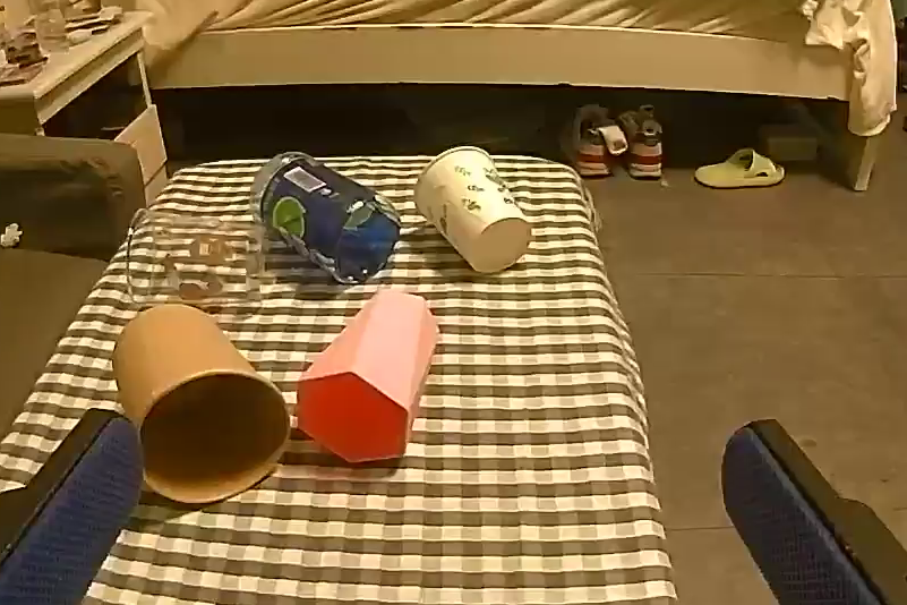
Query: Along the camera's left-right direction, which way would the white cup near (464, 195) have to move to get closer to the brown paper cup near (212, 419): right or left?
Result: left
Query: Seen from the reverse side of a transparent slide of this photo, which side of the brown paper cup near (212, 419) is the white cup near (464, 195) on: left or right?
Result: left
